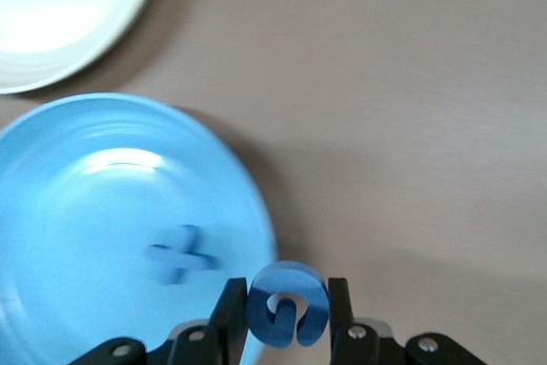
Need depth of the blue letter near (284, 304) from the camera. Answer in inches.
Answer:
Approximately 5.9 in
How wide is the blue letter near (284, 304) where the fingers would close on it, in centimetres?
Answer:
Approximately 2.9 cm
